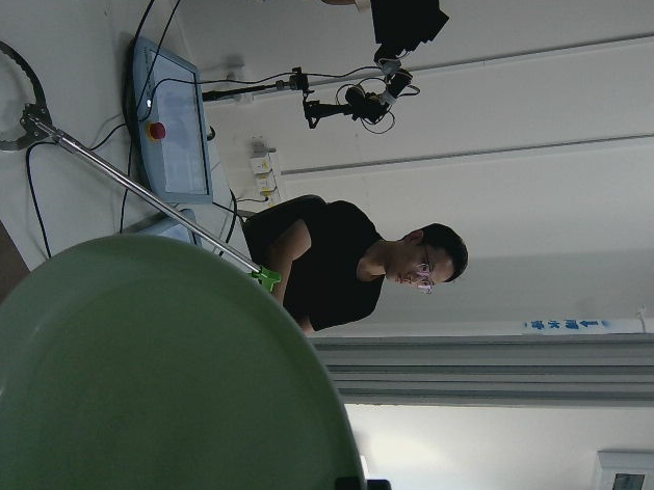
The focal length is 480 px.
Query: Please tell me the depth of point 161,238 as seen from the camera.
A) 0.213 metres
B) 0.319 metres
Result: A
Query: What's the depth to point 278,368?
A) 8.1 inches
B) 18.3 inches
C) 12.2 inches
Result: A
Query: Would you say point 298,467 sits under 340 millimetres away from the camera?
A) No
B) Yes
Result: B
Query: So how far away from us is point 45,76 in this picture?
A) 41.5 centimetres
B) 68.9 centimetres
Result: B
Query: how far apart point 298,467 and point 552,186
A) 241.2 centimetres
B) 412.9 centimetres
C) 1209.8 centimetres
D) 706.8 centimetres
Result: A
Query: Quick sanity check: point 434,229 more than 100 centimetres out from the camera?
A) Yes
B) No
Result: A
